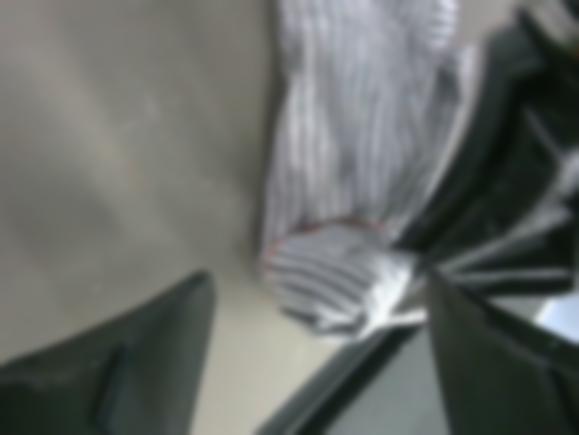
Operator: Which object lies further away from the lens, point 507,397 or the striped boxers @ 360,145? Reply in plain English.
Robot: The striped boxers @ 360,145 is the more distant one.
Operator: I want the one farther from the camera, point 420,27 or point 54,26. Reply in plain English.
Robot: Probably point 420,27.
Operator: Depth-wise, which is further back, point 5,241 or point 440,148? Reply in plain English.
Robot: Point 440,148 is further away.
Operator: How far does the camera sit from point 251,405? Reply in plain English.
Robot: 209 mm.
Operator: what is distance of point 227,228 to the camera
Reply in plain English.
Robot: Approximately 183 mm.
